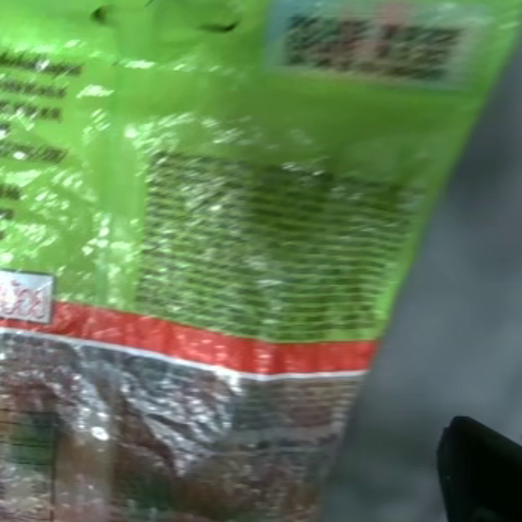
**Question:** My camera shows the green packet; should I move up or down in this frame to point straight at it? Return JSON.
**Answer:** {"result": "up"}

